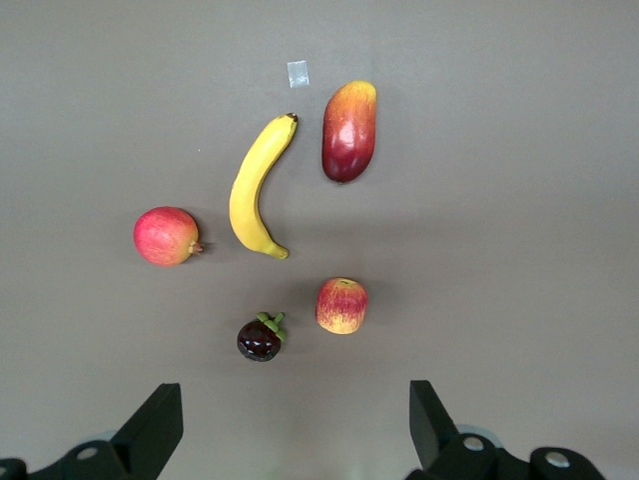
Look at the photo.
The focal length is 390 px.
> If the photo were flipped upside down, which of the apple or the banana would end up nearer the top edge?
The apple.
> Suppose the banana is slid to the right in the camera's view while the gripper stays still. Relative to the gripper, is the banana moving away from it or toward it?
Toward it.
